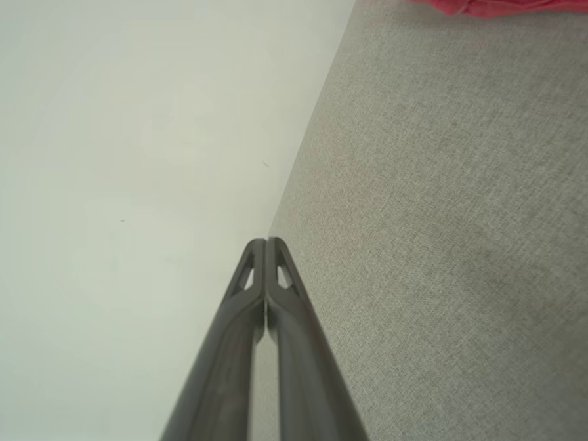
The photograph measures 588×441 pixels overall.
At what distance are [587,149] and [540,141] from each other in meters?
0.019

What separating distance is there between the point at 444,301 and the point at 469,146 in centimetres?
8.6

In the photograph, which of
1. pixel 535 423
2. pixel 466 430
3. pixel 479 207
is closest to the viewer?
pixel 535 423

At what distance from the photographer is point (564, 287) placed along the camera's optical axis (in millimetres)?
124

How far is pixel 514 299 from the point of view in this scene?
0.139m

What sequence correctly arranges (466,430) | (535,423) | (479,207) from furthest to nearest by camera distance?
1. (479,207)
2. (466,430)
3. (535,423)

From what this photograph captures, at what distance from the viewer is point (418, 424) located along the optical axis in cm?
16.5

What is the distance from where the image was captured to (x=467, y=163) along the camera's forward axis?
0.606 feet

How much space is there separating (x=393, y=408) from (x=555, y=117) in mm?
167

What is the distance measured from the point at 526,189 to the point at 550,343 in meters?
0.067

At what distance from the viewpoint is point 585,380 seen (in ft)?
0.363

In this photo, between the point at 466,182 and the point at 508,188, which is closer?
the point at 508,188

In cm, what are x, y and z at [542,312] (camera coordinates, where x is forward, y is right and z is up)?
(12.8, 9.9, -3.7)

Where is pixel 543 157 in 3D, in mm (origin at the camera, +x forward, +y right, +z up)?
(143, 107, 27)

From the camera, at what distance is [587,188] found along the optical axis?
0.125 meters

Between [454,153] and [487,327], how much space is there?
3.90 inches

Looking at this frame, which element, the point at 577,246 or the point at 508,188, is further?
the point at 508,188

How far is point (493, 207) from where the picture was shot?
0.547 feet

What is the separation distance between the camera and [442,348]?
0.164m

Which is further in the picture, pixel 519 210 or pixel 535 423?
pixel 519 210

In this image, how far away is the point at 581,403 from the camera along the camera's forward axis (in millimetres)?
110

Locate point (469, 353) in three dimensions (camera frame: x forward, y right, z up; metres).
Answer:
(0.151, 0.083, -0.063)

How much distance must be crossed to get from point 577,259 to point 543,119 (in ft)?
0.209
